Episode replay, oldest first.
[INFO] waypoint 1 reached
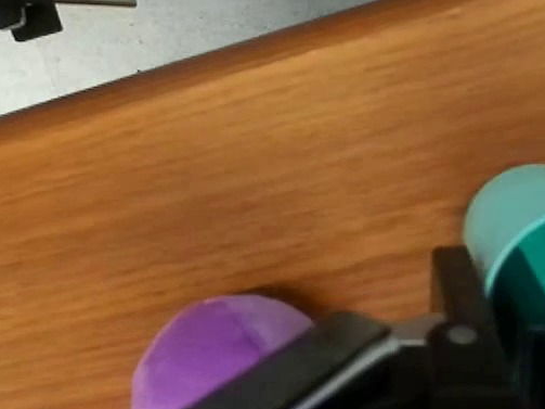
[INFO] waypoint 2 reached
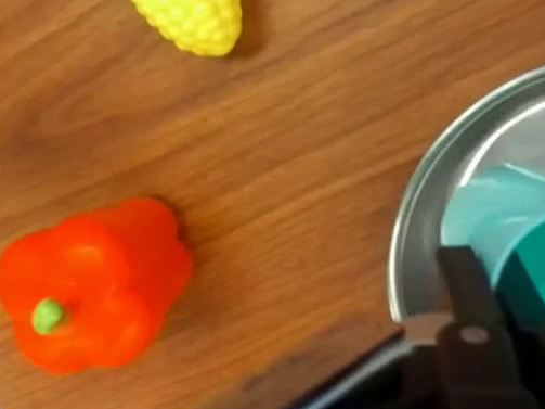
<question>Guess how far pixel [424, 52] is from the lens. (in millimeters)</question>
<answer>241 mm.</answer>
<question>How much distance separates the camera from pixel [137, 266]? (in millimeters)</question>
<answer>243 mm.</answer>
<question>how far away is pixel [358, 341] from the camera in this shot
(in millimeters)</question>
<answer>119 mm.</answer>
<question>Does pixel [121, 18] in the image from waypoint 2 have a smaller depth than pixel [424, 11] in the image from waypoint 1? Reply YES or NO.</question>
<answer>NO.</answer>
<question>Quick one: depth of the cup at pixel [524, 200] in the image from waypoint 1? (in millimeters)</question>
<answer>179 mm.</answer>
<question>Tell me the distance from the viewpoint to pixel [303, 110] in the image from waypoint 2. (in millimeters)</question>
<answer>256 mm.</answer>
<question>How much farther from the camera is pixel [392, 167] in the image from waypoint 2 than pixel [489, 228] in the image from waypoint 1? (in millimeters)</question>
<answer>77 mm.</answer>
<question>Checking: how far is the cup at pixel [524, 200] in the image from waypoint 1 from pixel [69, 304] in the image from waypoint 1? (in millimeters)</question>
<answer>152 mm.</answer>
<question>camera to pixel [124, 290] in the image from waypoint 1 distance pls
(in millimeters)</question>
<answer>257 mm.</answer>
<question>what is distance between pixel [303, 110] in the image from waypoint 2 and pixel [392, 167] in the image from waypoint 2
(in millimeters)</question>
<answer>34 mm.</answer>
